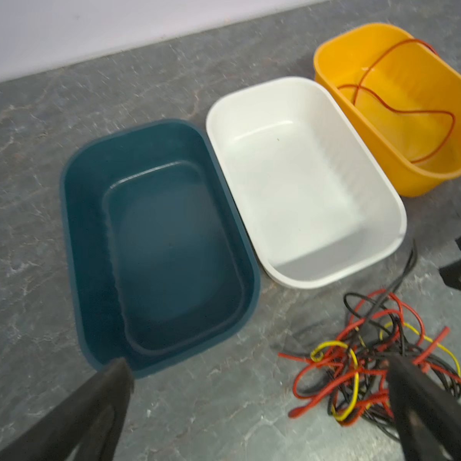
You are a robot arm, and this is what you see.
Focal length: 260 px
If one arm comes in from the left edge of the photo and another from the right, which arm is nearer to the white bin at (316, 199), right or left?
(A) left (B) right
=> (B)
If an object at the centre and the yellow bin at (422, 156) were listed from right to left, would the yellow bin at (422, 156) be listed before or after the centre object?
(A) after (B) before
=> (B)
